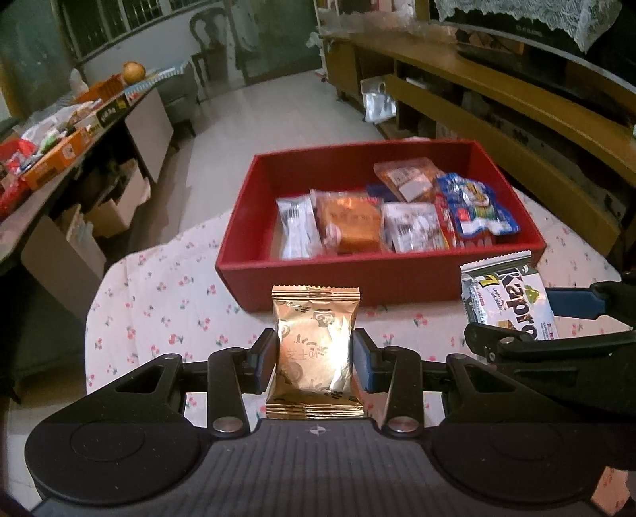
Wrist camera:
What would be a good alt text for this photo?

A black gripper holds a shiny gold packet in front of a red box of packaged items on a floral cloth.

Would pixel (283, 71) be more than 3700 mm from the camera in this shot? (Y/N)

N.

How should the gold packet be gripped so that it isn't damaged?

Hold it gently by its sides with light, even pressure so the wrapper and its contents aren't crushed.

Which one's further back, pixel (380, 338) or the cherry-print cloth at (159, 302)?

cherry-print cloth at (159, 302)

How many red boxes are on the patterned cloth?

One

